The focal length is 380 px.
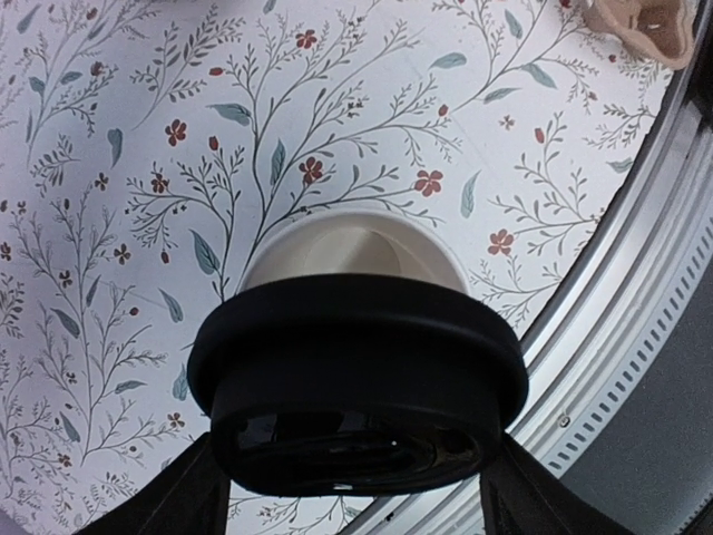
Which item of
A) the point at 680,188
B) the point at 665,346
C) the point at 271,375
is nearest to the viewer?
the point at 271,375

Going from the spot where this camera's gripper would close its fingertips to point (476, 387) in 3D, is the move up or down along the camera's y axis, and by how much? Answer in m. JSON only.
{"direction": "up", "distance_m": 0.028}

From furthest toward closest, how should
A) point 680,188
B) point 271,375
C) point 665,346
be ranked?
point 665,346, point 680,188, point 271,375

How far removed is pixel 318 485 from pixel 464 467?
0.041 metres

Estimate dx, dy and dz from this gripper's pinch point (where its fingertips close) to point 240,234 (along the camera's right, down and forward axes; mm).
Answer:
(-73, -69, 142)

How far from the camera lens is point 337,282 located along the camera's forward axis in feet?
0.220

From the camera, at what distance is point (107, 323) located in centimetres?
24.3

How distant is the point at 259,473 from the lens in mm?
86

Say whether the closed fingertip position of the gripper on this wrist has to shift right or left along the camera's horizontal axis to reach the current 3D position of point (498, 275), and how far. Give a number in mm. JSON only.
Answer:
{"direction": "right", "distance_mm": 97}

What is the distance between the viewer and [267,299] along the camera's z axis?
68 mm

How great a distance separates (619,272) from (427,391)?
267mm

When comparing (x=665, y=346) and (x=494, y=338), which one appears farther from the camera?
(x=665, y=346)

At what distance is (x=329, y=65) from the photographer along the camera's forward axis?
21.9 centimetres

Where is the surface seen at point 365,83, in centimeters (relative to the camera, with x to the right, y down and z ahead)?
(0.8, -11.3, 22.2)

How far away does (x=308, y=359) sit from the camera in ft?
0.212

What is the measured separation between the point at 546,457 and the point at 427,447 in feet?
0.886

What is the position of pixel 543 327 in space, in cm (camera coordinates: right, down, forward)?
(13.8, 4.7, 25.0)

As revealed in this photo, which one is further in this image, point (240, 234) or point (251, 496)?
point (251, 496)

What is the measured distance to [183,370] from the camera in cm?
25.0

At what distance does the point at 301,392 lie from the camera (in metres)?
0.062

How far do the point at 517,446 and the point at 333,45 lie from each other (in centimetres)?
23.6

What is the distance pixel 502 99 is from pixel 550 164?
0.055 metres

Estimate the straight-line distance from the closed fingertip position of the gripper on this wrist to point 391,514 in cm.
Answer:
24.6

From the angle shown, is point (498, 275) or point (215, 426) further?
point (498, 275)

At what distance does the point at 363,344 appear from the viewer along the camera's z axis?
0.213 feet

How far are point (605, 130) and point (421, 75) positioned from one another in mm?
145

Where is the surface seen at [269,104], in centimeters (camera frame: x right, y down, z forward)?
(-5.3, -10.0, 22.2)
